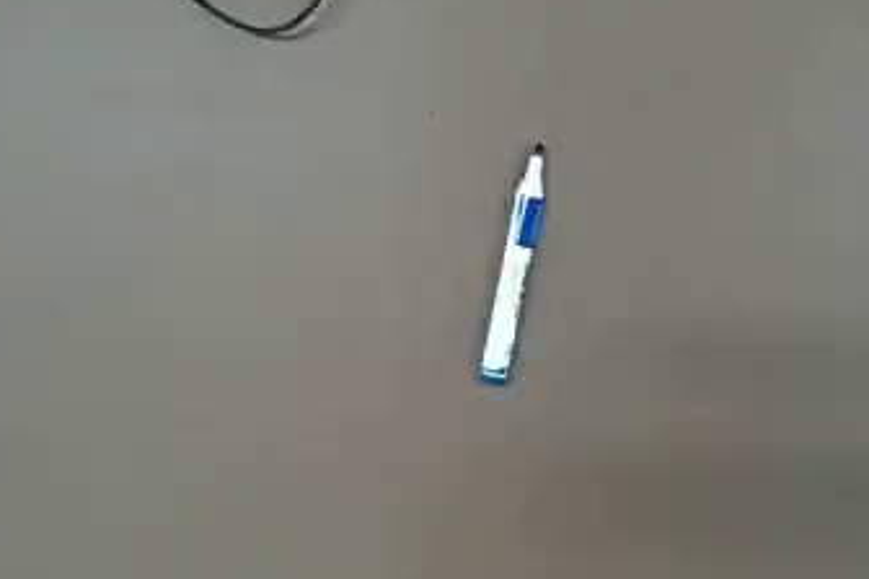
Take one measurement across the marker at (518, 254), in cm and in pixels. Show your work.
Actual span ≈ 13.6 cm
Edge pixels: (492, 384), (540, 146)
Span in the image = √((540 − 492)² + (384 − 146)²) = 243 px
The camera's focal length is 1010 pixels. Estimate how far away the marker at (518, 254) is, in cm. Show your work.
Distance from the camera = focal length × actual span ÷ span in the image = 1010 × 13.6 ÷ 243 = 56.5 cm
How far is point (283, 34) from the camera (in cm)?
55.4
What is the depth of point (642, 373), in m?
0.579
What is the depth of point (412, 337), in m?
0.574
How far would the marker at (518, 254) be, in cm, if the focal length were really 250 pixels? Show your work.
Distance from the camera = focal length × actual span ÷ span in the image = 250 × 13.6 ÷ 243 = 14.0 cm
